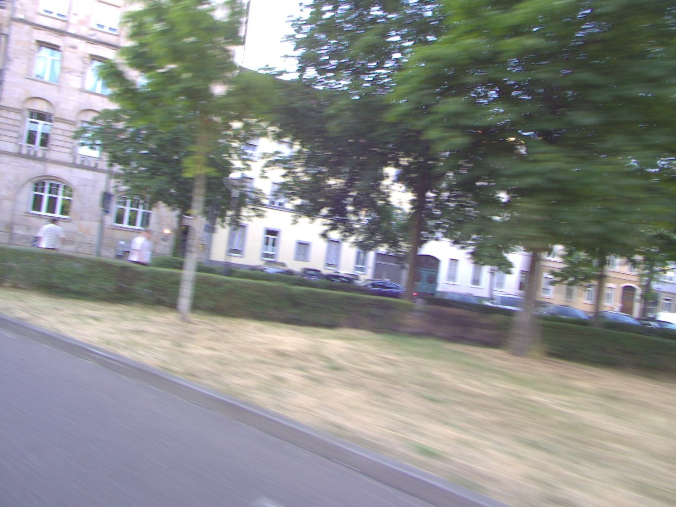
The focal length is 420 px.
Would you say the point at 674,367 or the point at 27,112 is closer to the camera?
the point at 674,367

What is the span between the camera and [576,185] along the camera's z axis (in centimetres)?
623

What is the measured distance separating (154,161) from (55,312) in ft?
30.0

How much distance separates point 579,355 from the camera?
8336mm

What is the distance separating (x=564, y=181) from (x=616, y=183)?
734mm

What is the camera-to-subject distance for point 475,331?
9.00 metres

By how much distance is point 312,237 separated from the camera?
32.6 m

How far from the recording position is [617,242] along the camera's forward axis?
22.8 ft

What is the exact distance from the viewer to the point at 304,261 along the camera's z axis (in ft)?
106

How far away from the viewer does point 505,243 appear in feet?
23.8

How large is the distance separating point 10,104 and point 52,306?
89.2 feet

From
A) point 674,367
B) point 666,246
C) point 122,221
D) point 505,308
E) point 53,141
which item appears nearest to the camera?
point 674,367

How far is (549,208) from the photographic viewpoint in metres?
6.50

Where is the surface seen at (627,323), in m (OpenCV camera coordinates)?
(11.58, 2.69, 16.06)

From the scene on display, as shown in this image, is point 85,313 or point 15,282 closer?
point 85,313

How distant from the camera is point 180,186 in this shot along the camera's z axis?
45.8 ft

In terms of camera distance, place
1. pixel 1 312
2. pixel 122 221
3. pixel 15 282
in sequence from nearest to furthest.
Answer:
pixel 1 312 → pixel 15 282 → pixel 122 221

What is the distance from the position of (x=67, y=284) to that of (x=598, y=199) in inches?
394

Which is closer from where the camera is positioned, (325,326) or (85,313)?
(85,313)

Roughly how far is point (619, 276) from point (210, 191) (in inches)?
1664

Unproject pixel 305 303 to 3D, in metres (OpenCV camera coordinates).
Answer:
(-0.66, 0.98, 8.59)

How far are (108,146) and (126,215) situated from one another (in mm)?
16480

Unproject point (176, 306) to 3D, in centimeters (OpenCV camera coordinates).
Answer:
(-324, 103, 856)
